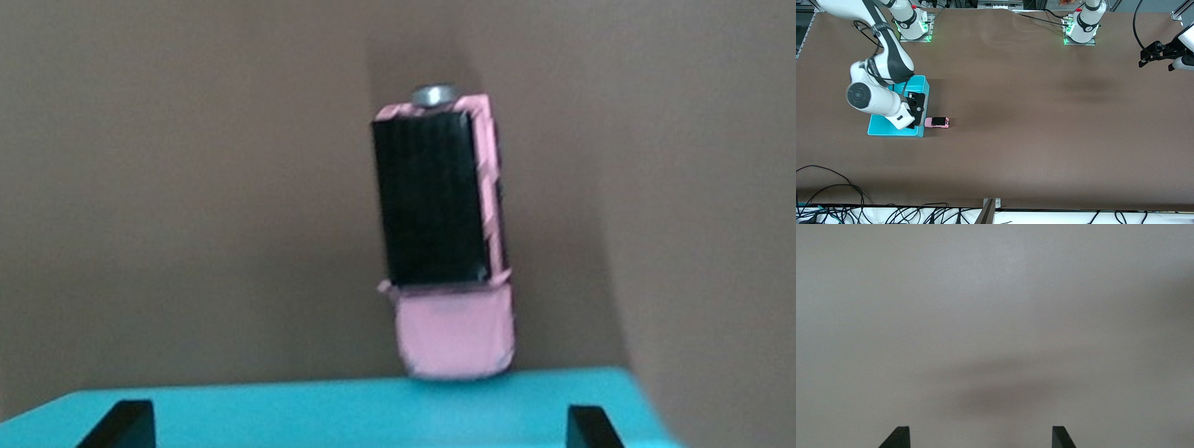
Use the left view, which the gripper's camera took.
[request] How much more must the gripper move forward for its fingers to be level with the jeep seen at <445, 226>?
A: 6.6 cm
B: 11.8 cm
[reply] B: 11.8 cm
[request] Tell me how to nudge the arm so it's aiming right at the jeep seen at <445, 226>.
A: right: 2.5 cm, down: 2.2 cm
B: left: 2.5 cm, up: 2.2 cm
C: left: 2.5 cm, down: 2.2 cm
D: right: 2.5 cm, up: 2.2 cm
[reply] D: right: 2.5 cm, up: 2.2 cm
